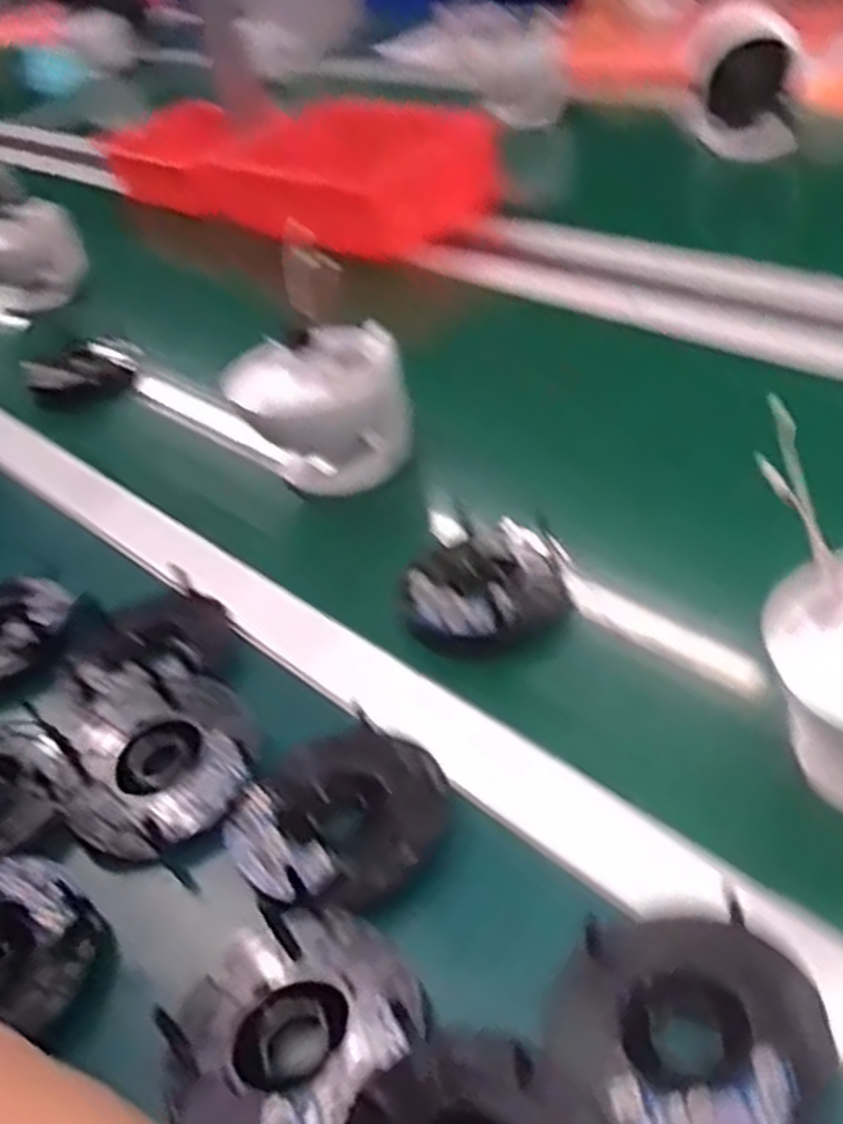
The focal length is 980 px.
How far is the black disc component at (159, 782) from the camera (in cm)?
52.3
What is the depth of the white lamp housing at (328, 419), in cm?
72.3
